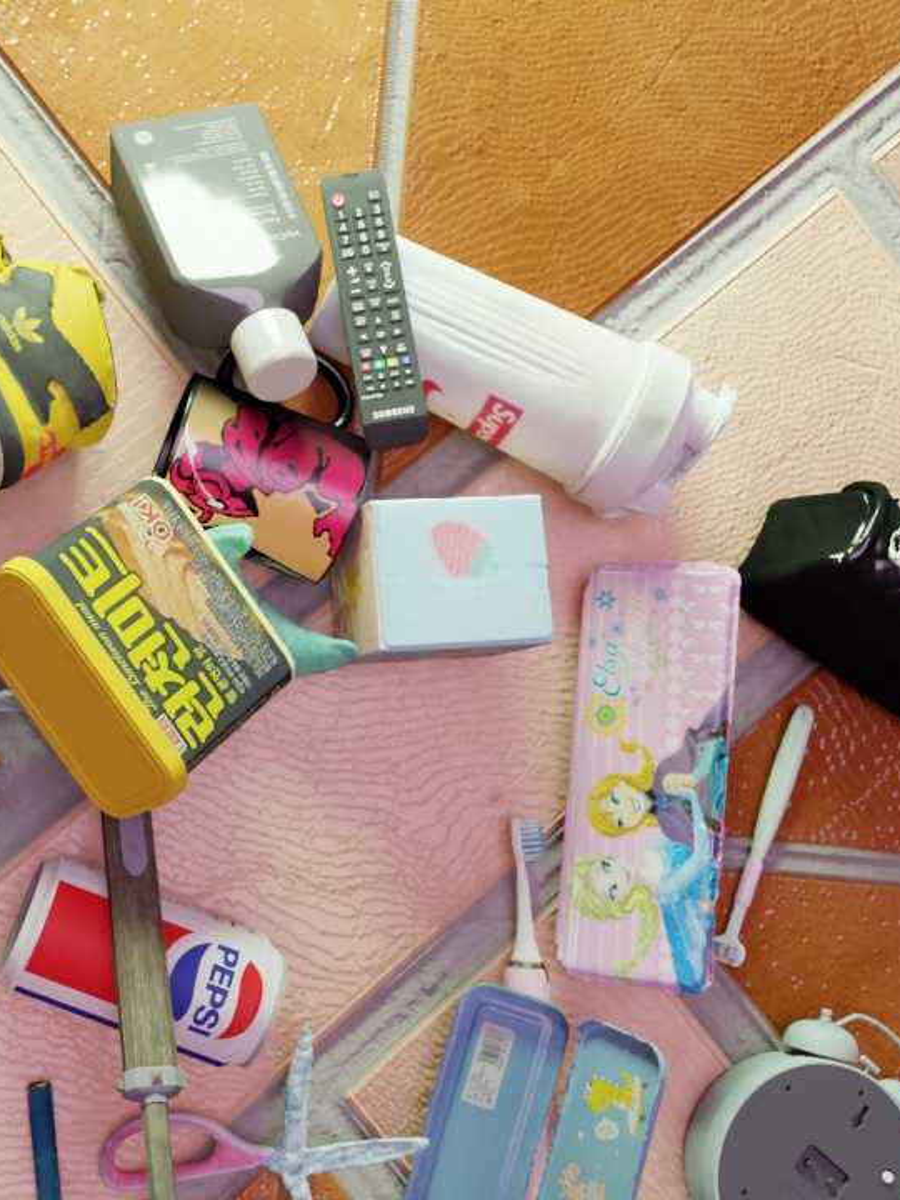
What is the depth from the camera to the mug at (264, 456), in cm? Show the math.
Edges: (182, 395), (370, 496)
Actual size across the view ~ 11.2 cm
Apparent size = sqrt((370 - 182)**2 + (496 - 395)**2) = 213 px
Focal length ~ 1530 px
Depth = focal length * actual size / apparent size = 1530 * 11.2 / 213 = 80.5 cm
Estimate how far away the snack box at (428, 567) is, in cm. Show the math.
Edges: (330, 578), (548, 576)
Actual size across the view ~ 11.5 cm
Apparent size = sqrt((548 - 330)**2 + (578 - 576)**2) = 218 px
Depth = focal length * actual size / apparent size = 1530 * 11.5 / 218 = 80.7 cm
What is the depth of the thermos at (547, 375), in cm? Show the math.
Edges: (401, 264), (734, 402)
Actual size across the view ~ 19.6 cm
Apparent size = sqrt((734 - 401)**2 + (402 - 264)**2) = 360 px
Depth = focal length * actual size / apparent size = 1530 * 19.6 / 360 = 83.3 cm
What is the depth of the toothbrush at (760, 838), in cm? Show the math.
Edges: (803, 704), (724, 966)
Actual size across the view ~ 15.5 cm
Apparent size = sqrt((803 - 724)**2 + (966 - 704)**2) = 274 px
Depth = focal length * actual size / apparent size = 1530 * 15.5 / 274 = 86.6 cm
